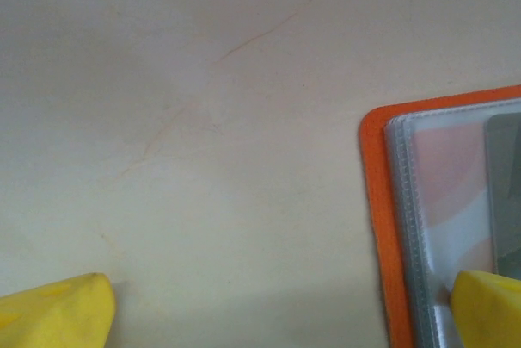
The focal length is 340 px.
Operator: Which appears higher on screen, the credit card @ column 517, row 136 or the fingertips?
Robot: The credit card @ column 517, row 136.
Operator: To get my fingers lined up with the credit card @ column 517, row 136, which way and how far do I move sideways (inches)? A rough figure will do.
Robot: 3 inches to the right.
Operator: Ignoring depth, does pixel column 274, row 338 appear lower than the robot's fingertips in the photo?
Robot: Yes.
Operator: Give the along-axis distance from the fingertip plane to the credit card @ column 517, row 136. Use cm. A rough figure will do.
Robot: About 3 centimeters.
